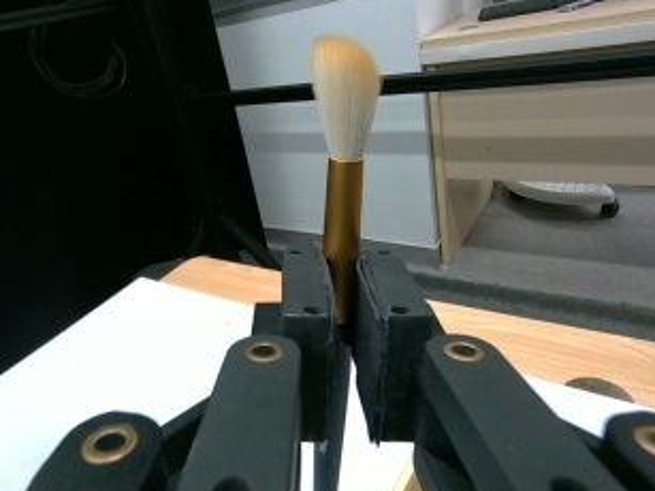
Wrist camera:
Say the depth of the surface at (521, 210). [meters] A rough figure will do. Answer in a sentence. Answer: From the lens, the surface at (521, 210) is about 1.86 meters away.
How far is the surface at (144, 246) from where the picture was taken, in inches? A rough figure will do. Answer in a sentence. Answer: The distance from the camera to the surface at (144, 246) is 62 inches.
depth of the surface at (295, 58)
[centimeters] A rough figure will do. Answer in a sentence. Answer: The camera is separated from the surface at (295, 58) by 148 centimeters.
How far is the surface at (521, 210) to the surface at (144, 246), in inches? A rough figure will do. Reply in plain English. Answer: Straight-line distance, the surface at (521, 210) to the surface at (144, 246): 56 inches.
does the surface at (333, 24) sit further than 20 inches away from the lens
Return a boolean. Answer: True
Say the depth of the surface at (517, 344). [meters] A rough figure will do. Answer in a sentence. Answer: The distance from the camera to the surface at (517, 344) is 0.43 meters.
